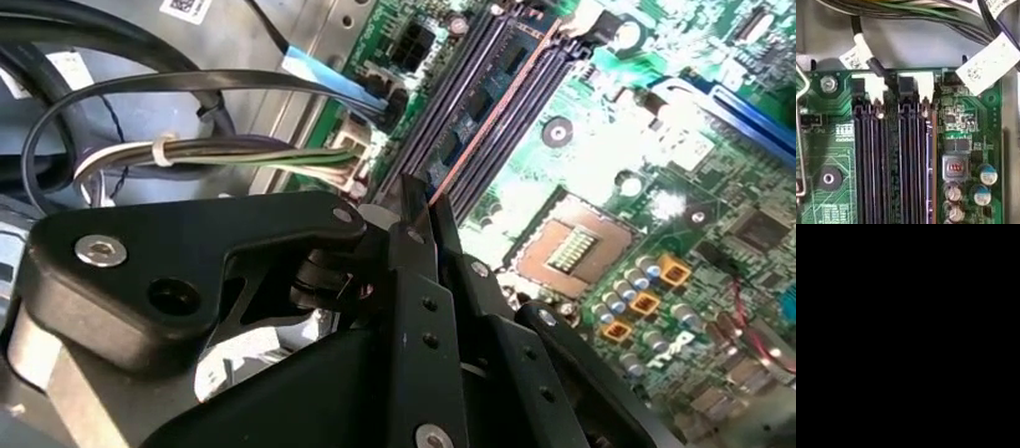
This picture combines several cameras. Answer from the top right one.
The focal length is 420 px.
<question>Quick check: how far is the green motherboard seen at (841, 212) from the surface at (998, 120), in cm? Answer in JSON.</question>
<answer>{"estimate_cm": 8.4}</answer>
<question>For this image, determine the depth of the green motherboard seen at (841, 212). Report lengths in cm. Answer in JSON.</question>
<answer>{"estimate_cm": 19.4}</answer>
<question>i need the depth for the surface at (975, 138)
Report lengths in cm. Answer in JSON.</question>
<answer>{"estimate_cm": 19.4}</answer>
